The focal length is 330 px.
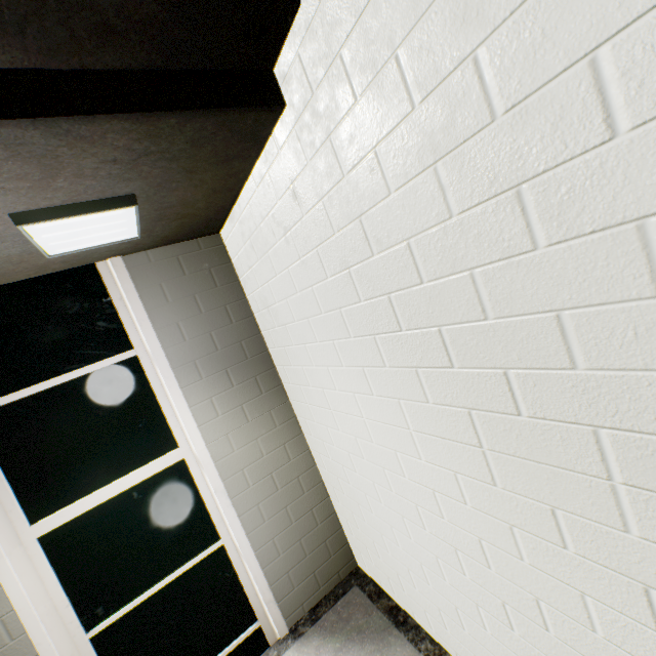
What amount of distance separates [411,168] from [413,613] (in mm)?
3020

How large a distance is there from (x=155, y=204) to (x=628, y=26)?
2.00 m

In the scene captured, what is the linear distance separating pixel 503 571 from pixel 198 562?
2.39 meters

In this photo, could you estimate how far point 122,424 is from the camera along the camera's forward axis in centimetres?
254

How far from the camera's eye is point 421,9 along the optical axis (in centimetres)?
85

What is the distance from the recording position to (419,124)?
38.2 inches

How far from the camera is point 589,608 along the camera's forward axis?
1115mm

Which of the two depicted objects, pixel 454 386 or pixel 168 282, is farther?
pixel 168 282

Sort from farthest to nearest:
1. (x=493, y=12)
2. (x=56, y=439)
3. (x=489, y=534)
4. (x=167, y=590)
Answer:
(x=167, y=590)
(x=56, y=439)
(x=489, y=534)
(x=493, y=12)

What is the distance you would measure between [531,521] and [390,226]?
3.90 ft

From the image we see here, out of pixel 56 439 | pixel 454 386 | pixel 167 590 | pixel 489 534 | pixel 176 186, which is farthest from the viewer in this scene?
pixel 167 590

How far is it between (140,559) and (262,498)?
973 millimetres

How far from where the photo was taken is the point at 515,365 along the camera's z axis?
101 cm

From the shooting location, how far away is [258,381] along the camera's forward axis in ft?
9.44

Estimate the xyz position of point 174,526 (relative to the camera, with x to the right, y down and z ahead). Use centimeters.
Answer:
(-123, 159, 263)

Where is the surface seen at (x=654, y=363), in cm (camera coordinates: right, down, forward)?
(72, 8, 73)

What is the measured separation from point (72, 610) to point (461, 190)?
136 inches

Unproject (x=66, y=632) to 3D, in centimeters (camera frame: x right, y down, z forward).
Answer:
(-177, 206, 222)

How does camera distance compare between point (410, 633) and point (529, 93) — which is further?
point (410, 633)

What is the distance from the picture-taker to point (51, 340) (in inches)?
93.8

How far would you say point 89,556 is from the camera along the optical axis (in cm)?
237

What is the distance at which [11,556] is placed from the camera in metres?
2.05

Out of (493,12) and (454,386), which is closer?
(493,12)
